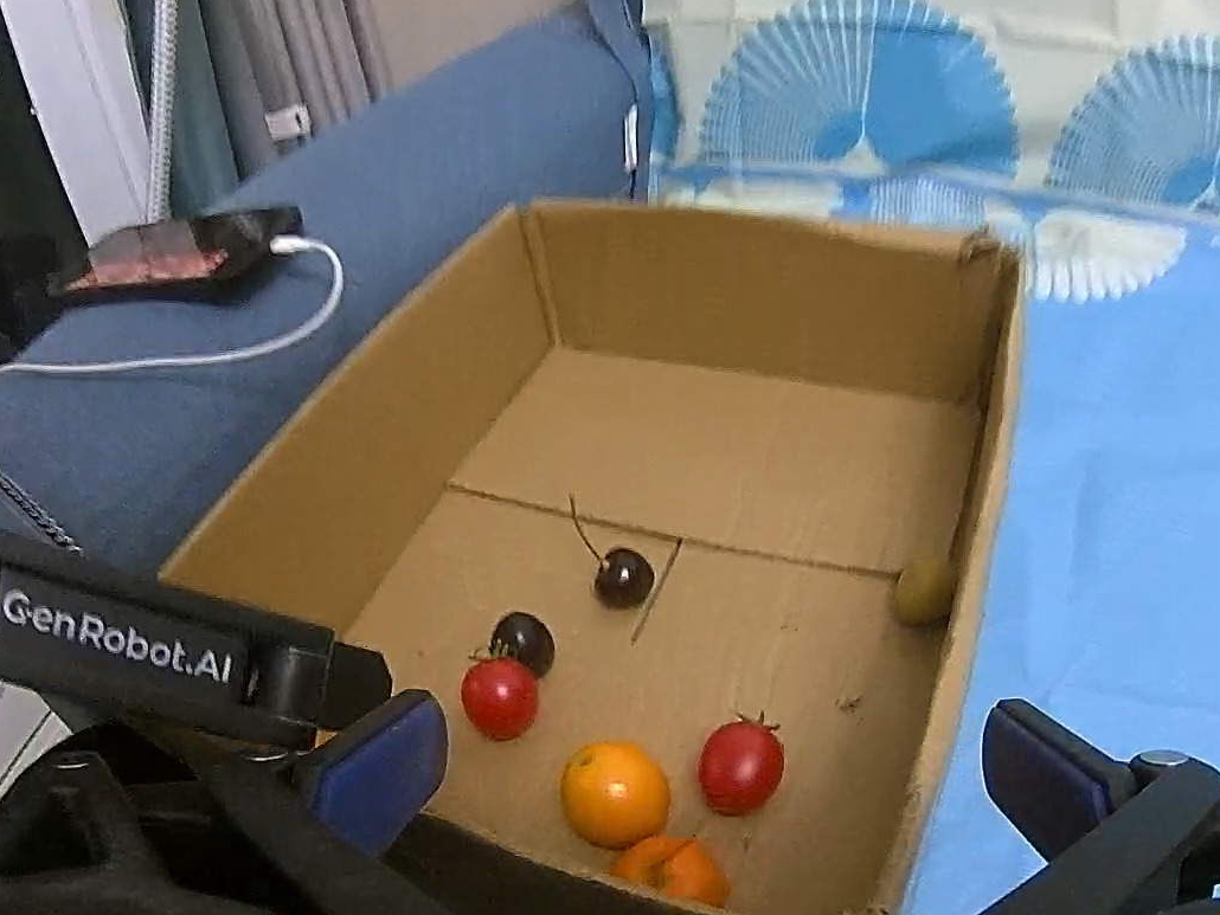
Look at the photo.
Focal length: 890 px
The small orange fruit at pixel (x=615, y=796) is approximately 3.8 centimeters in width.
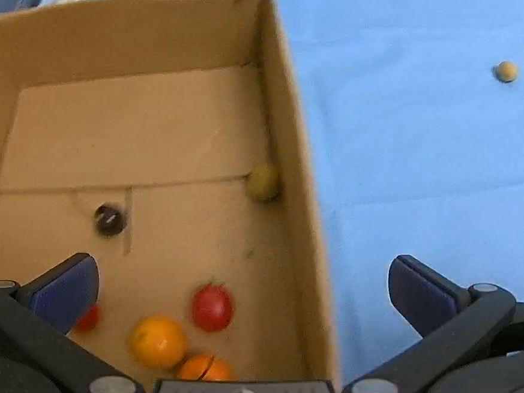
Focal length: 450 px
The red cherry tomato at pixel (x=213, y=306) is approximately 3.0 centimeters in width.
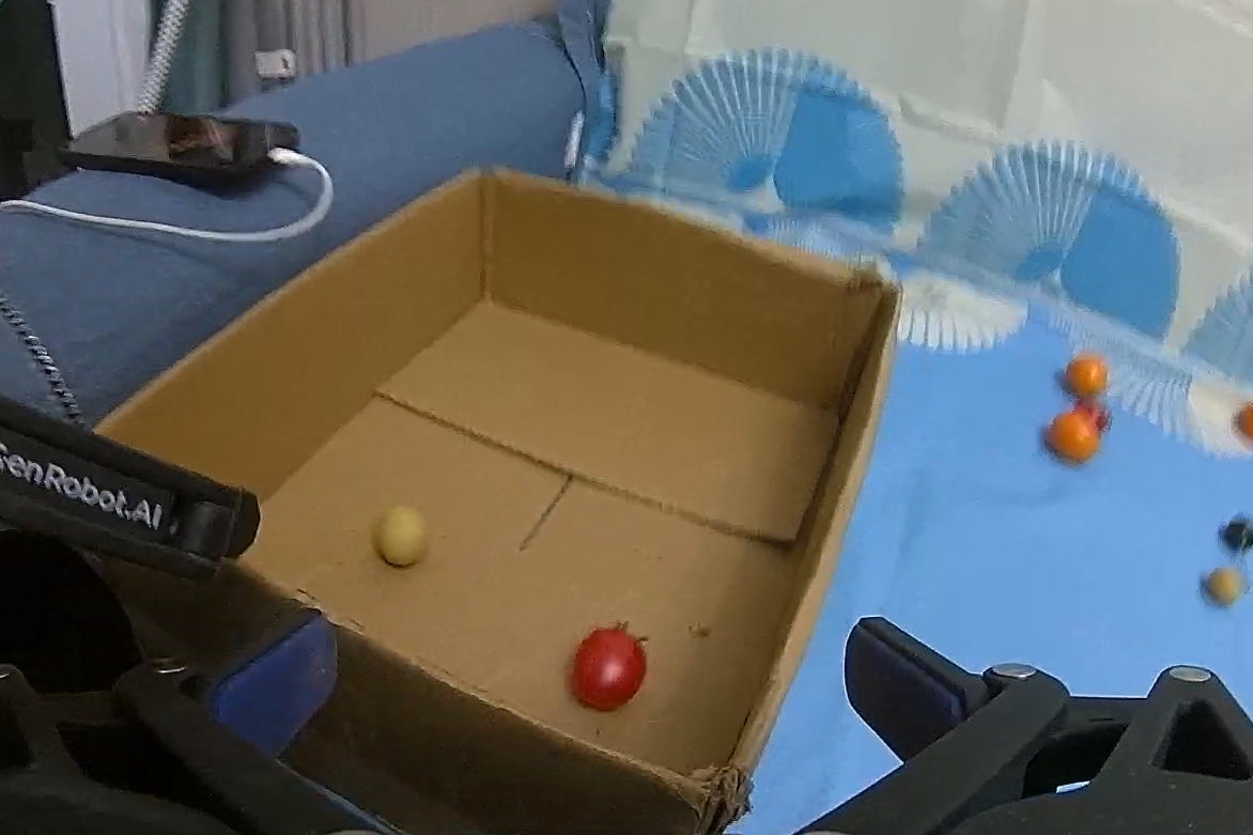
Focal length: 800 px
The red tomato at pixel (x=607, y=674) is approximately 3.0 centimeters in width.
